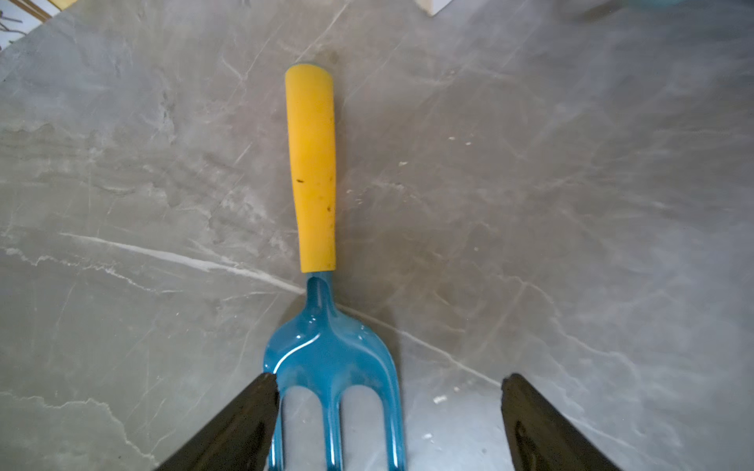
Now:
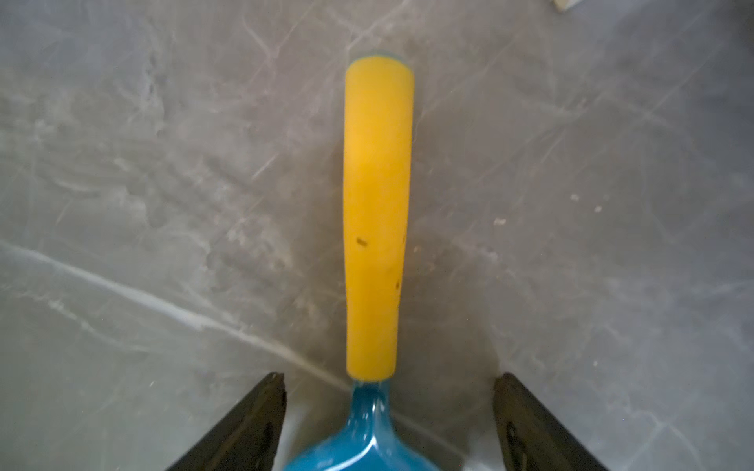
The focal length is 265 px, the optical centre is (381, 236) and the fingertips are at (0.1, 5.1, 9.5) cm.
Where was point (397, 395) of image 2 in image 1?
[343, 293]
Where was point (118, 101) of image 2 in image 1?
[144, 126]
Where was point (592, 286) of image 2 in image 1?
[468, 196]
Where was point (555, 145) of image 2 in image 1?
[435, 105]
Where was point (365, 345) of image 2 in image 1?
[310, 248]
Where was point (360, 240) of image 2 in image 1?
[299, 180]
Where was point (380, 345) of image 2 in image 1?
[321, 248]
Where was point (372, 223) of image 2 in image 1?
[306, 168]
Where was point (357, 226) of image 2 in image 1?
[298, 173]
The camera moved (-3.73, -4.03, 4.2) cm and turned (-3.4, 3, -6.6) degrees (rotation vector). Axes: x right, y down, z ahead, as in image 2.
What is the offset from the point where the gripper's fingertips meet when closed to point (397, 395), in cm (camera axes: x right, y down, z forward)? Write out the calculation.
In image 1: (343, 293)
Lens distortion: small
Corrected for the turn = (343, 293) rotated by (3.4, -3, 6.6) degrees = (324, 272)
Shift in y = 272 - 395 = -123 px
Pixels from centre = 272 - 236 = 36 px
Depth = (focal length * move down - pixels from centre * move ahead) / shift = (265 * (-4.03) - 36 * 4.2) / (-123) = (-1067.95 - 151.2) / (-123) = -1219.15 / (-123) = 9.9 cm
Right of the camera ~ 0.6 cm
Down from the camera ~ 5.6 cm
Offset = (right, down, depth) - fingertips = (0.6, 5.6, 9.9) - (0.1, 5.1, 9.5) = (0.5, 0.5, 0.4) cm
Would closing now pinch that exact spot? yes
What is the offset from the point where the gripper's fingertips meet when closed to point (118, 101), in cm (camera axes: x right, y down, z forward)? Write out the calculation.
In image 1: (144, 126)
Lens distortion: small
Corrected for the turn = (144, 126) rotated by (3.4, -3, 6.6) degrees = (126, 71)
Shift in y = 71 - 101 = -30 px
Pixels from centre = 71 - 236 = -165 px
Depth = (focal length * move down - pixels from centre * move ahead) / shift = (265 * (-4.03) - (-165) * 4.2) / (-30) = (-1067.95 - (-693)) / (-30) = -374.95 / (-30) = 12.5 cm
Right of the camera ~ -12.5 cm
Down from the camera ~ -6.0 cm
Offset = (right, down, depth) - fingertips = (-12.5, -6.0, 12.5) - (0.1, 5.1, 9.5) = (-12.6, -11.1, 3.0) cm
Would closing now pinch that exact spot? no
